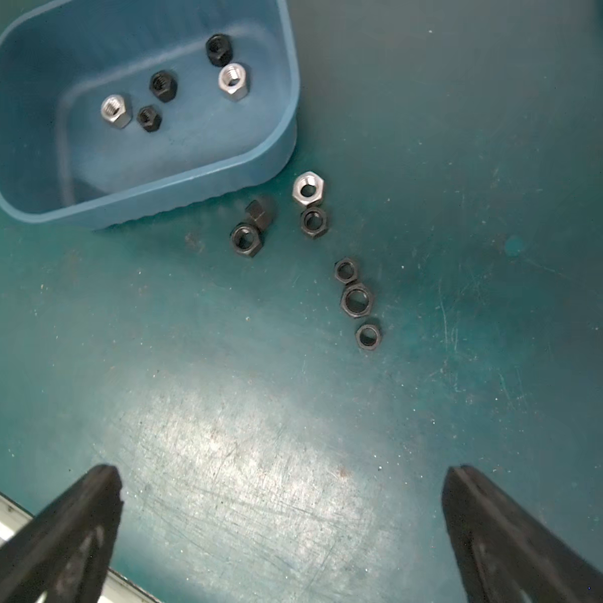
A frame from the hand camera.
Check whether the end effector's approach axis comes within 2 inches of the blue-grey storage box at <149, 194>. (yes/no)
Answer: No.
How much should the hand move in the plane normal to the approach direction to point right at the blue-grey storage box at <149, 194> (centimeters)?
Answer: Move the gripper 9.4 centimeters left and 3.9 centimeters up.
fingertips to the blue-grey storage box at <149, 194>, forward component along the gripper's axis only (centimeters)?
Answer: About 18.9 centimeters, forward only.
